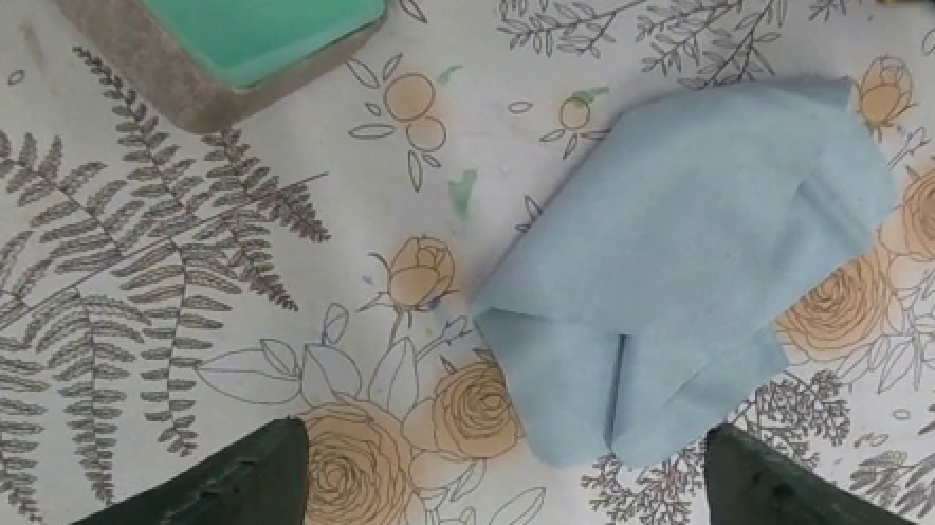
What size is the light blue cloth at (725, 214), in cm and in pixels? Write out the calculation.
True span ≈ 13.2 cm
Edge pixels: (531, 447), (838, 80)
Span in the image = √((838 - 531)² + (447 - 80)²) = 478 px
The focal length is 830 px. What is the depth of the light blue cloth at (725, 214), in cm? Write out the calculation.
Distance from the camera = focal length × true span / span in the image = 830 × 13.2 / 478 = 22.9 cm
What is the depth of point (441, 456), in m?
0.219
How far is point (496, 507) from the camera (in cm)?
22.4
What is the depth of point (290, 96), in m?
0.202
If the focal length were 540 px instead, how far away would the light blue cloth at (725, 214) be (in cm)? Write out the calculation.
Distance from the camera = focal length × true span / span in the image = 540 × 13.2 / 478 = 14.9 cm
